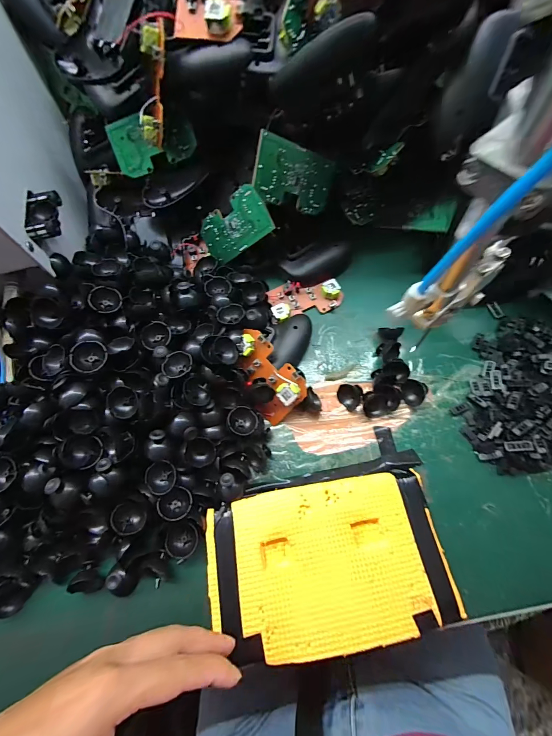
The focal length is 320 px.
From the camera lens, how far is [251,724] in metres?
0.342

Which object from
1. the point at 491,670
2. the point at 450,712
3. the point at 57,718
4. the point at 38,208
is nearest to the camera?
the point at 57,718

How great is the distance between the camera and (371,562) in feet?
0.870

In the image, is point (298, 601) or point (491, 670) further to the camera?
point (491, 670)

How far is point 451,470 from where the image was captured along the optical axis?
0.990 feet

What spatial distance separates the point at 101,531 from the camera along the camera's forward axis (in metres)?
0.270

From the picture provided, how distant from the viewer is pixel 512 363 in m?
0.330

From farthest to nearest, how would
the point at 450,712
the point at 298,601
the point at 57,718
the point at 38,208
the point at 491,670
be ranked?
the point at 491,670
the point at 450,712
the point at 38,208
the point at 298,601
the point at 57,718

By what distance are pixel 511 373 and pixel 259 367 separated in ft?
0.834

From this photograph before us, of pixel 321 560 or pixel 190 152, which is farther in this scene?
pixel 190 152

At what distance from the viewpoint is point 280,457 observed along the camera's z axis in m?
0.314

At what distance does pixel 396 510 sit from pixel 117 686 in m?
0.220

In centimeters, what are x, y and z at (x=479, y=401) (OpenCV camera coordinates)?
(20.2, 3.4, 32.0)

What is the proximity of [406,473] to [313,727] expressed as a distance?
26.4 cm

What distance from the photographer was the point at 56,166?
38.6 cm

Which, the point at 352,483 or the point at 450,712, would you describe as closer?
the point at 352,483

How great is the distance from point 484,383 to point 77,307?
1.343 feet

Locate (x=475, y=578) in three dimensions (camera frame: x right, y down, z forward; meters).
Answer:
(0.167, 0.176, 0.270)

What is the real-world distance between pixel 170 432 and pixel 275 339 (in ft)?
0.458

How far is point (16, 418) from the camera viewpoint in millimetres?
262

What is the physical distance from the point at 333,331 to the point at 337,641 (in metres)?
0.278

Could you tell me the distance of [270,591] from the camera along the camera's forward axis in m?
0.261

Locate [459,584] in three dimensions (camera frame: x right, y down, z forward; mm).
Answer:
(153, 181, 269)
